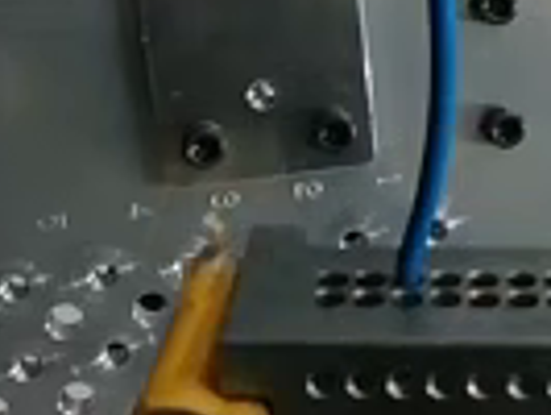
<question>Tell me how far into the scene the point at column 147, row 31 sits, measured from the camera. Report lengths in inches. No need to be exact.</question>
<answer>about 11 in</answer>
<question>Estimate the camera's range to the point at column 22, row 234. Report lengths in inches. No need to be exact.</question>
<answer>about 12 in</answer>
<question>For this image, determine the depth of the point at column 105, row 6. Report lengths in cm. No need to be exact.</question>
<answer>about 29 cm</answer>
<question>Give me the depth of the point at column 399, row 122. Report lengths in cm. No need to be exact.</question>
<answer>about 30 cm</answer>
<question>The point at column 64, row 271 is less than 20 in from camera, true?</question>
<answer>yes</answer>
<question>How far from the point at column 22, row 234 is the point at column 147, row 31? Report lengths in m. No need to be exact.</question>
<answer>about 0.06 m</answer>
